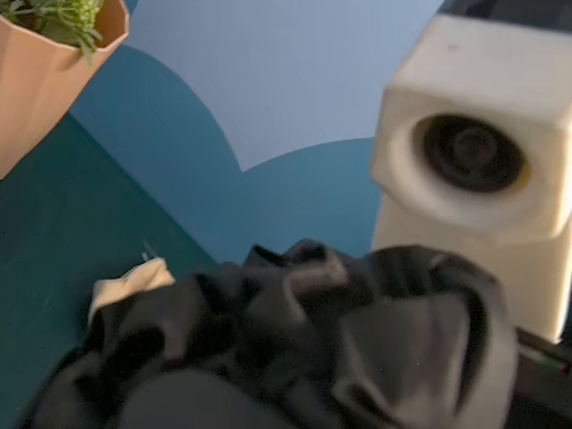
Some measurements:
Q1. In three-dimensional space, how far apart are the surface at 261,211 and the surface at 237,178 (centimeters)? Reply in plain English.
A1. The segment joining the surface at 261,211 and the surface at 237,178 has a length of 5.0 cm.

Q2. Looking at this photo, would you say the surface at 108,14 is nearer to the camera than the surface at 278,190? Write 1 for yes and 0 for no.
A2. 1

Q3. please estimate depth for the surface at 322,13
Report lengths in centimeters. Reply in plain English.
A3. The depth of the surface at 322,13 is 57.7 cm.

Q4. What's the depth of the surface at 61,178 in this frame (centimeters)? Reply in plain English.
A4. The camera is separated from the surface at 61,178 by 50.8 cm.

Q5. Depth estimate for the surface at 261,211, please. Report lengths in centimeters. Reply in plain English.
A5. The z-distance from the camera to the surface at 261,211 is 68.4 cm.

